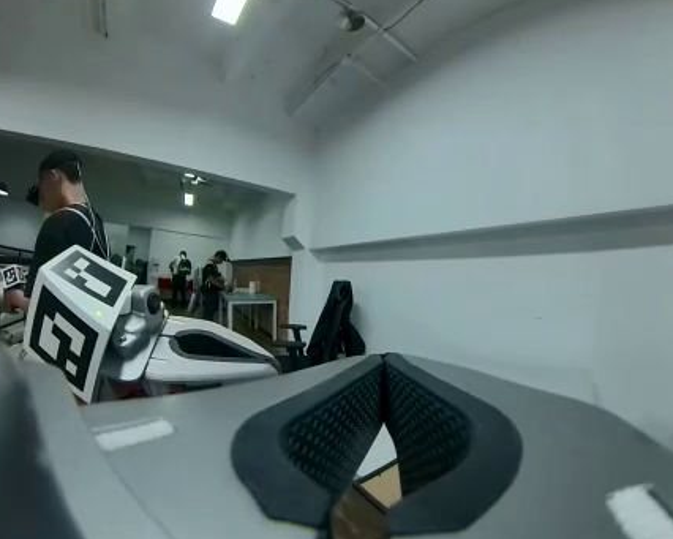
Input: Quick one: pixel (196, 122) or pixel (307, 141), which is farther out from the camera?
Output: pixel (307, 141)
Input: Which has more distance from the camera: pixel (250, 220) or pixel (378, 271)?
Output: pixel (250, 220)
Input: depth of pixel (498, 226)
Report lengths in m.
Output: 1.02 m
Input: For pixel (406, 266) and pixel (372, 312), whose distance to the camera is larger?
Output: pixel (372, 312)
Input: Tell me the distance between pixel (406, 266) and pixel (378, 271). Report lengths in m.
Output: 0.32 m
